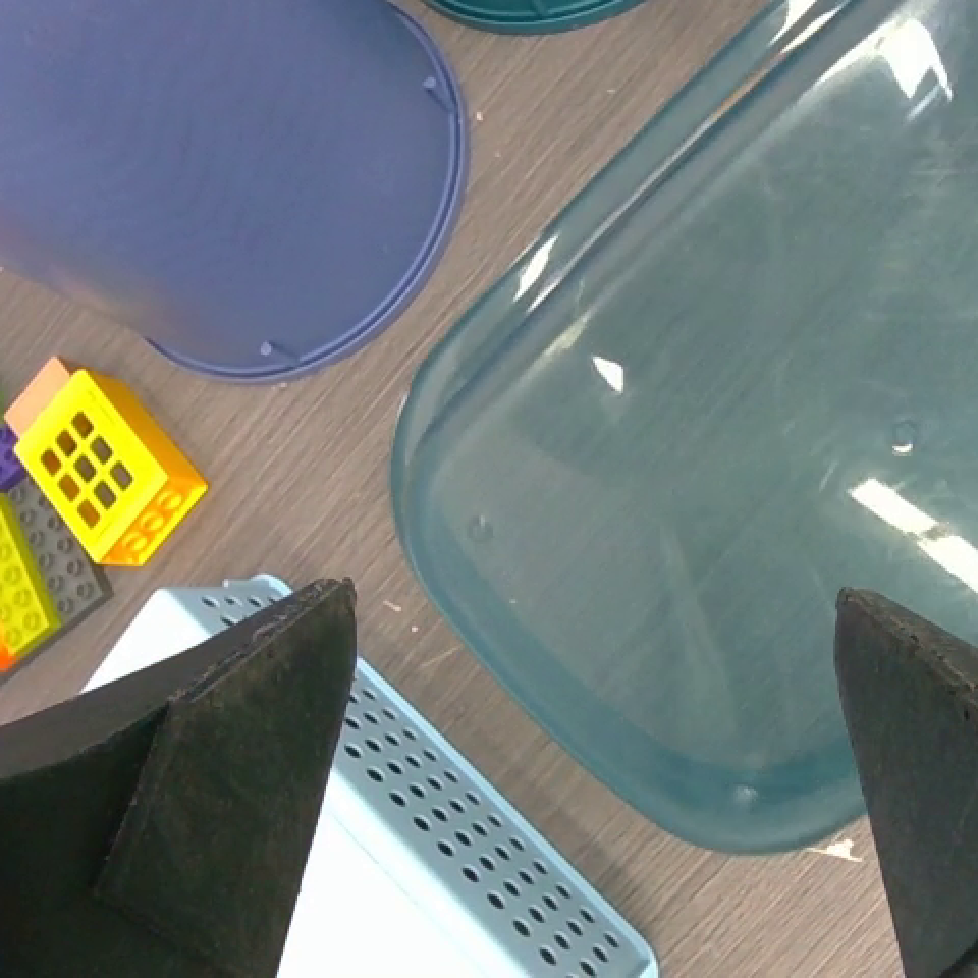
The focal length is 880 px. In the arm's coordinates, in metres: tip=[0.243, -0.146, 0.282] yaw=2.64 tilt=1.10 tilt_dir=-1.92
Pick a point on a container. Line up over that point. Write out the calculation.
Container: pixel (190, 153)
Where the gripper would land: (767, 646)
Gap right in the image ≈ -0.200 m
Gap up in the image ≈ 0.187 m
Image right, in the arm's axes = (cos(yaw), sin(yaw)) = (cos(2.64), sin(2.64)) = (-0.877, 0.481)
Image up, in the arm's axes = (-sin(yaw), cos(yaw)) = (-0.481, -0.877)
Move = gap right · image right + gap up · image up = -0.200 · (-0.877, 0.481) + 0.187 · (-0.481, -0.877) = (0.085, -0.260) m
New position = tip + move = (0.243, -0.146) + (0.085, -0.260) = (0.328, -0.406) m
Distance to move = √(0.085² + (-0.260)²) = 0.274 m
Lined up to begin with (within 0.02 m)? 0.274 ≥ 0.02, so no
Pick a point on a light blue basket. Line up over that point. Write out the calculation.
Light blue basket: pixel (465, 871)
Where the gripper would land: (767, 646)
Gap right in the image ≈ -0.120 m
Gap up in the image ≈ -0.093 m
Image right, in the arm's axes = (cos(yaw), sin(yaw)) = (cos(2.64), sin(2.64)) = (-0.877, 0.481)
Image up, in the arm's axes = (-sin(yaw), cos(yaw)) = (-0.481, -0.877)
Move = gap right · image right + gap up · image up = -0.120 · (-0.877, 0.481) + (-0.093) · (-0.481, -0.877) = (0.150, 0.024) m
New position = tip + move = (0.243, -0.146) + (0.150, 0.024) = (0.393, -0.122) m
Distance to move = √(0.150² + 0.024²) = 0.152 m
Lined up to begin with (within 0.02 m)? 0.152 ≥ 0.02, so no
